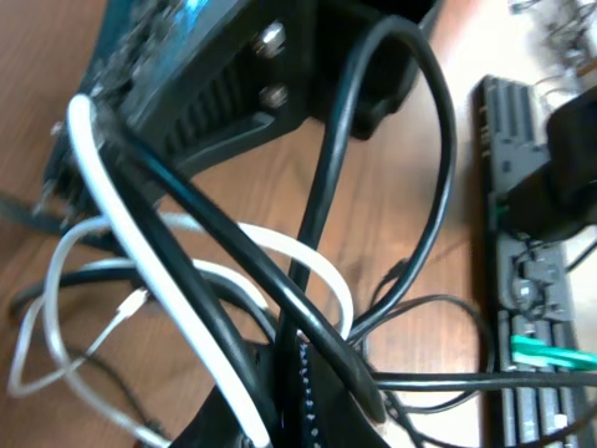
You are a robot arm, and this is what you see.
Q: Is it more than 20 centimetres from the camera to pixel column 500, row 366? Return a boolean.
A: true
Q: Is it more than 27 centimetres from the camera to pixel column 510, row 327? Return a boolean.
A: true
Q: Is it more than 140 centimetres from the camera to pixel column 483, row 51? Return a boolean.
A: false
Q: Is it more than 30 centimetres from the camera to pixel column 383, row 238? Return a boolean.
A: true
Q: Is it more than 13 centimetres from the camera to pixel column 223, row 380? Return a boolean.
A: false
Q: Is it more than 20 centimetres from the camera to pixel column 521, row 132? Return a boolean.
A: true
